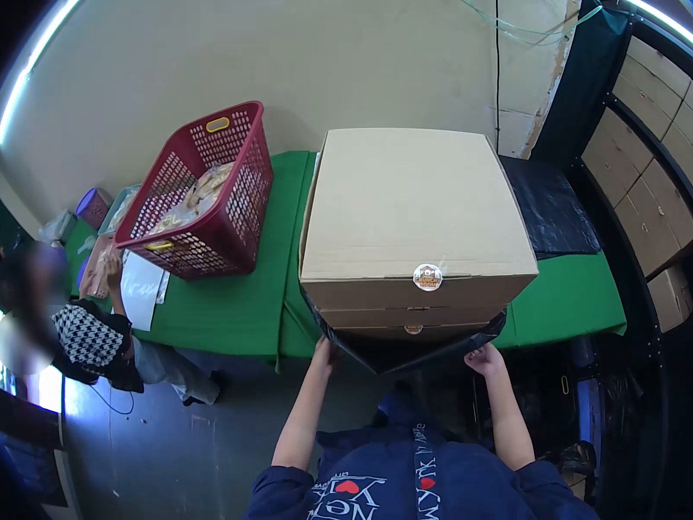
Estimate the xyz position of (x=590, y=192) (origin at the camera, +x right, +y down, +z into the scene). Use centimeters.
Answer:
(104.5, -30.3, 75.3)

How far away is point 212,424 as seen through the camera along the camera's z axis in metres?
1.228

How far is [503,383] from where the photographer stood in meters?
0.424

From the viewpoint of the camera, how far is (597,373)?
69.4 centimetres

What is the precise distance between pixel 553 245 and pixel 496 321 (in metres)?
0.546

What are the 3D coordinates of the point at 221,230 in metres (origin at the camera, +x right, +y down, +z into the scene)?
(-0.302, -0.070, 0.588)

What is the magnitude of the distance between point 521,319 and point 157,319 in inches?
46.60

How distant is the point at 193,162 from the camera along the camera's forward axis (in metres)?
0.920

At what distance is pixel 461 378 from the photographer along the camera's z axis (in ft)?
3.558

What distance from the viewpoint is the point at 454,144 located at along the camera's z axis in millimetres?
412

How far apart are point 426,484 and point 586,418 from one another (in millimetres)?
1559

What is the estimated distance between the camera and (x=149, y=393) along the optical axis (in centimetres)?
119.9

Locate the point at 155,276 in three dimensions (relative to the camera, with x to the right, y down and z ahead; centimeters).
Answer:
(-76.1, 6.1, 84.8)

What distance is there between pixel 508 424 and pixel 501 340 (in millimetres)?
293

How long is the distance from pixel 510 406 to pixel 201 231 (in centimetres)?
74.7

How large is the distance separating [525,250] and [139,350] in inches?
44.76

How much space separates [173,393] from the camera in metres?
1.225

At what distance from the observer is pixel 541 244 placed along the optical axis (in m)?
0.731
